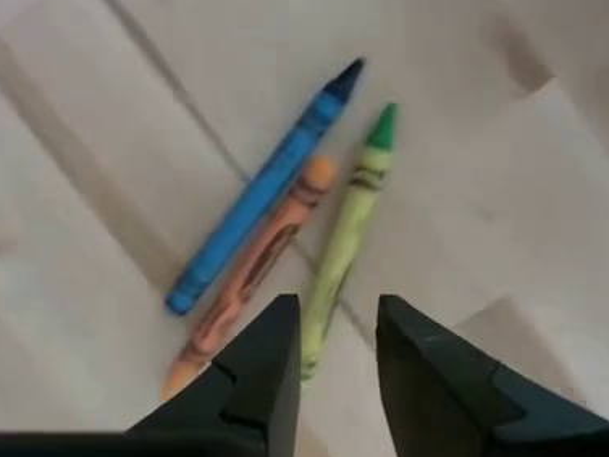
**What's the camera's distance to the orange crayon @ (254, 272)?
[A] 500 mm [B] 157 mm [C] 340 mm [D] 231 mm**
[B]

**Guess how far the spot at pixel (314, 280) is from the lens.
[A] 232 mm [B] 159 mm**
[B]

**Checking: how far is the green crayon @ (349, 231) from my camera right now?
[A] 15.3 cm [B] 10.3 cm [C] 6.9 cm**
[A]

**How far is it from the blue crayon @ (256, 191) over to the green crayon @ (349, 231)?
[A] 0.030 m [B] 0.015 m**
[A]

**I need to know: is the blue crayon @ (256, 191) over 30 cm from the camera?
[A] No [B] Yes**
[A]

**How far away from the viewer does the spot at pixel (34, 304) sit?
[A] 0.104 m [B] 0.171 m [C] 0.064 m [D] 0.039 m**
[B]

